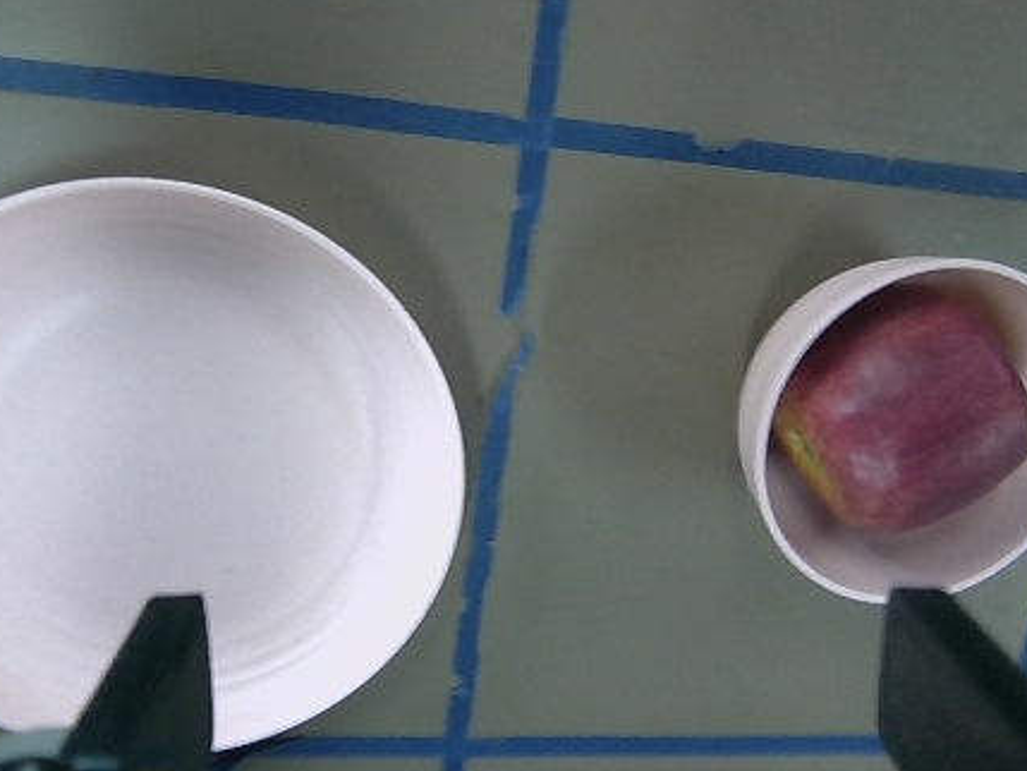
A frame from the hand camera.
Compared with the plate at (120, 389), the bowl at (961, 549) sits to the right in the photo.
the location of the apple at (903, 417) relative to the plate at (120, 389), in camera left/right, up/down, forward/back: 9.9in to the right, 0.3in down and 0.4in back
